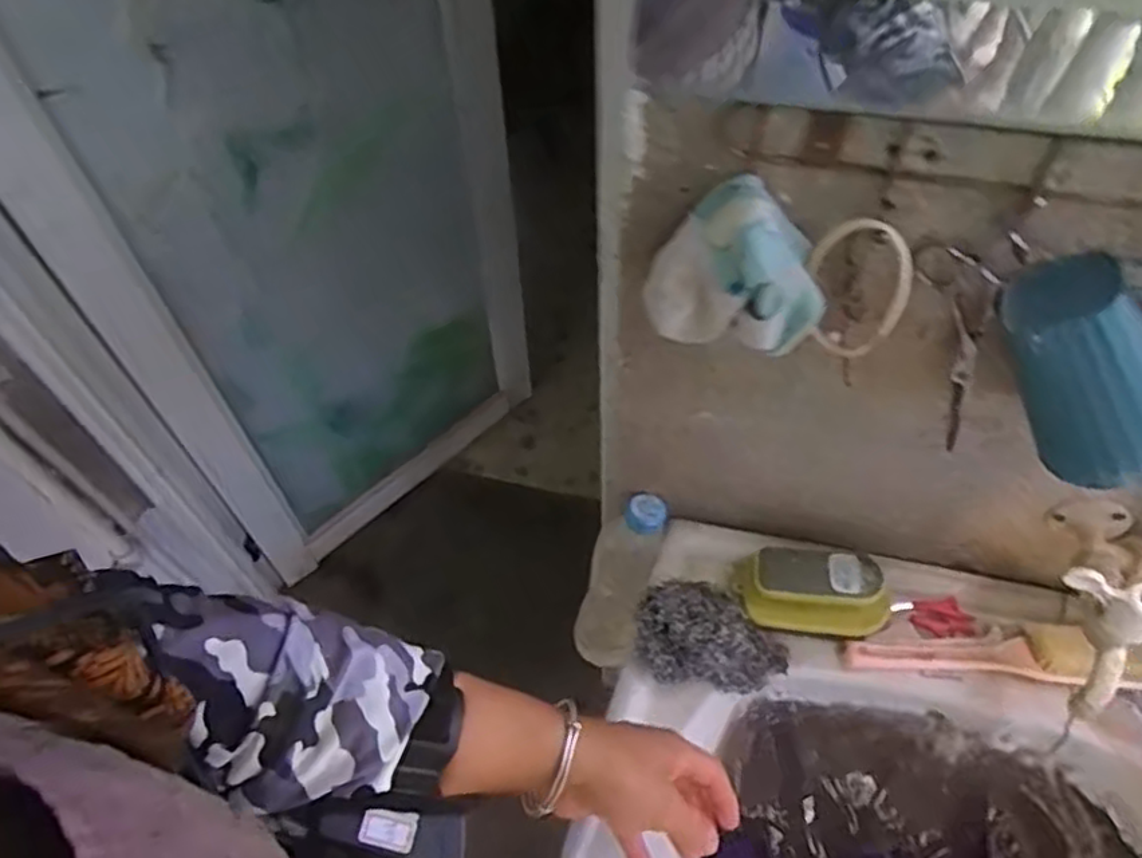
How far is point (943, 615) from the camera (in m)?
0.617
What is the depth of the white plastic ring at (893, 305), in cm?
40.7
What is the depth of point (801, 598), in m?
0.571
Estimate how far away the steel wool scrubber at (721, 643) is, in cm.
59.7
